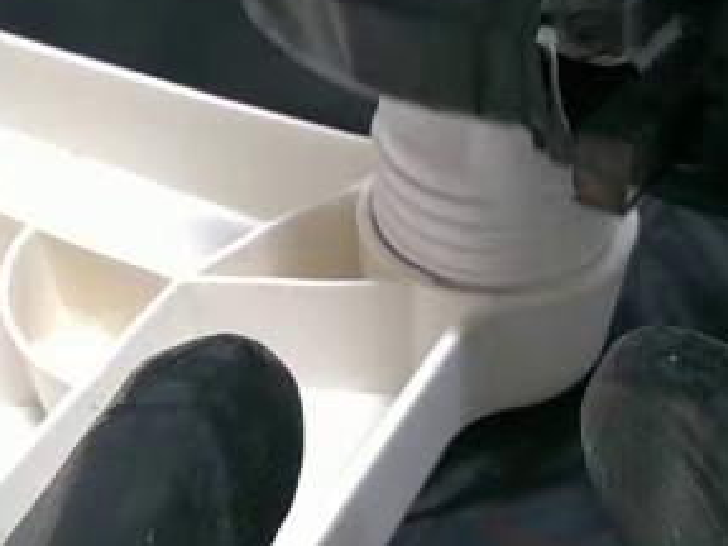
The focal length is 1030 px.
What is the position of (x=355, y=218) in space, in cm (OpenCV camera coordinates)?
(-0.2, -1.2, 23.1)

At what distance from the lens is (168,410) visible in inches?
3.26

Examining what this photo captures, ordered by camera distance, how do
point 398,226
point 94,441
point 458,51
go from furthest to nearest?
point 398,226 > point 458,51 > point 94,441

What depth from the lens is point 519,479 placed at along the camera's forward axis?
21.2cm

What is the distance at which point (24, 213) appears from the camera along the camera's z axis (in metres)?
0.234

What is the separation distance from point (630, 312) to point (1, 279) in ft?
0.463

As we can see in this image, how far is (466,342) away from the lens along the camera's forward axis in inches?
7.95

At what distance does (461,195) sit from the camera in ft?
0.621

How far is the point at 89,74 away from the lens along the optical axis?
0.243 metres

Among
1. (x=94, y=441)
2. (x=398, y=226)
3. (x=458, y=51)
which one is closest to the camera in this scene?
(x=94, y=441)

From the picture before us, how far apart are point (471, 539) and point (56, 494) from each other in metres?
0.140

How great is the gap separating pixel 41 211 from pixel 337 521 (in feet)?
0.338

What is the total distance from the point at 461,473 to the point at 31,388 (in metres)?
0.093

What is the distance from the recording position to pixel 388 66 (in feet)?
0.532

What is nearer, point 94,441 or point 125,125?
point 94,441

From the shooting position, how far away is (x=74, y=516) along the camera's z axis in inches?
2.69

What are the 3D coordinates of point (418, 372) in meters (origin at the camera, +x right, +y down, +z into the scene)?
(0.010, 0.019, 0.197)

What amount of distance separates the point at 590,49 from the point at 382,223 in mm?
84

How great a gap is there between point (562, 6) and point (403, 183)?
0.074 metres

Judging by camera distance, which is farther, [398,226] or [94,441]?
[398,226]

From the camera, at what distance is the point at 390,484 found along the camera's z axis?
19.9 centimetres

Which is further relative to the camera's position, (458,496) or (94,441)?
(458,496)

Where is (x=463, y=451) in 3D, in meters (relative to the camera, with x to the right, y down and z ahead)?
(0.021, 0.038, 0.217)
